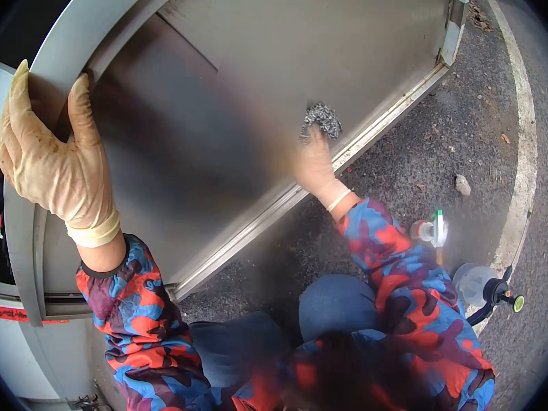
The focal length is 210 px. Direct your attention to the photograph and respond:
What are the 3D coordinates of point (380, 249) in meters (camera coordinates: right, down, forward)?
(0.183, 0.075, 0.321)

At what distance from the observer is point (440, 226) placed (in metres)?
0.424

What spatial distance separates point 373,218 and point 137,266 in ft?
1.199

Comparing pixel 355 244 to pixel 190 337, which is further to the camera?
pixel 355 244

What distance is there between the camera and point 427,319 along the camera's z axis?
0.162 meters

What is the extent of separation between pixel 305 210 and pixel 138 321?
67.1cm

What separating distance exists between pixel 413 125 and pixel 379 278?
26.50 inches

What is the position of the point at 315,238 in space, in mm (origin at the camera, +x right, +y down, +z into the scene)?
(150, 121, 746)

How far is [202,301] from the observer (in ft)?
2.963

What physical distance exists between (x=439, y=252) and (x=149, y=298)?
0.806 metres

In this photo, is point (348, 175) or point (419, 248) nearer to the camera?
point (419, 248)

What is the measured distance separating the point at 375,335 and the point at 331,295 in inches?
4.24

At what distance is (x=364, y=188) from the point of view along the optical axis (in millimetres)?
701

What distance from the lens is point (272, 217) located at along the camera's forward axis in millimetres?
610

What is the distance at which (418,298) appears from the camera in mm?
194

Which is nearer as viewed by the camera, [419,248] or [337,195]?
[419,248]

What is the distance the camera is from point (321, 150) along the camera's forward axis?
0.371m

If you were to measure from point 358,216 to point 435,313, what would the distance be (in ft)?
0.721

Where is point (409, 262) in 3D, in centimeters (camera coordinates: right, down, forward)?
(21.0, 8.8, 26.5)

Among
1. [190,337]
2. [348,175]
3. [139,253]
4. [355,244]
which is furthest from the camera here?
[348,175]

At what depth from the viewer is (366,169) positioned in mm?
708

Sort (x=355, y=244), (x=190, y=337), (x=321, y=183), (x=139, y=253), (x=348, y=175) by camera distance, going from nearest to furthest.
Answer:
(x=139, y=253), (x=190, y=337), (x=355, y=244), (x=321, y=183), (x=348, y=175)

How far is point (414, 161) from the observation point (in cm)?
63.7
